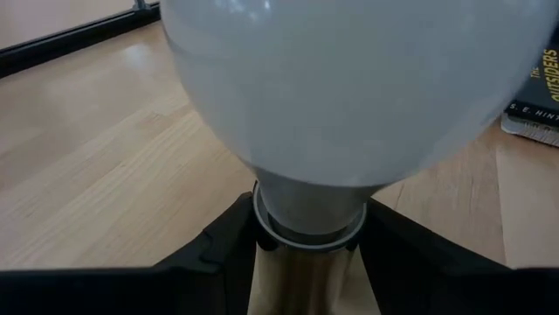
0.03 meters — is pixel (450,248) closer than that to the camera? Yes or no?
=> No.
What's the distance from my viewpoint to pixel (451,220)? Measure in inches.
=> The camera is 7 inches from pixel (451,220).
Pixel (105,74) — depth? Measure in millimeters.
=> Somewhere near 311 millimeters.
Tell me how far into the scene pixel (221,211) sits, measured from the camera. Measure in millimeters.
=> Pixel (221,211) sits about 186 millimeters away.
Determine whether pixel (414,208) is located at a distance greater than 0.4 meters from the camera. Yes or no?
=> No.
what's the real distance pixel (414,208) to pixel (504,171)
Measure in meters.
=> They're about 0.09 meters apart.
